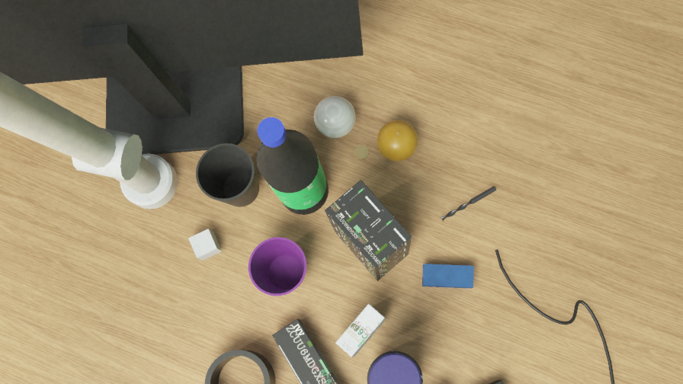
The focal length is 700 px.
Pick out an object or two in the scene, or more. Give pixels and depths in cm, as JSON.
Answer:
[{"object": "bottle", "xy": [291, 167], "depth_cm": 84.8}, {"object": "box", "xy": [369, 230], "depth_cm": 87.3}]

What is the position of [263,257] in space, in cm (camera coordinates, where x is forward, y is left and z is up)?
(100.3, 11.3, -9.4)

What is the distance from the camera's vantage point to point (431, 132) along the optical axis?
1.072 meters

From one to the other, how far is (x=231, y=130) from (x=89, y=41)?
0.294m

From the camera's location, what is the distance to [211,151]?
98.4cm

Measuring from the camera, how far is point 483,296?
1011 millimetres

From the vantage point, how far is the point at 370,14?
1.123m

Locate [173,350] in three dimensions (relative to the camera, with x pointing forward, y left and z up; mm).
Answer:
(1026, 248, -233)

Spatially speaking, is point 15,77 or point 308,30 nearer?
point 308,30

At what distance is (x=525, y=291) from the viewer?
1009mm

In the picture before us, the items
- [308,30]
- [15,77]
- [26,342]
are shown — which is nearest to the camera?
[308,30]

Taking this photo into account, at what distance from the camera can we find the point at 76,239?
107.4 centimetres

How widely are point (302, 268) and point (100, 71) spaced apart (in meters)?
0.401

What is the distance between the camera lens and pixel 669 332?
983mm

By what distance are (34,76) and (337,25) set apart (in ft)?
1.436

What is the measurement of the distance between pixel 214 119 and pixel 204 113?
0.061 feet

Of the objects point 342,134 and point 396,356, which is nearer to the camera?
point 396,356

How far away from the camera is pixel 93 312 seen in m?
1.047
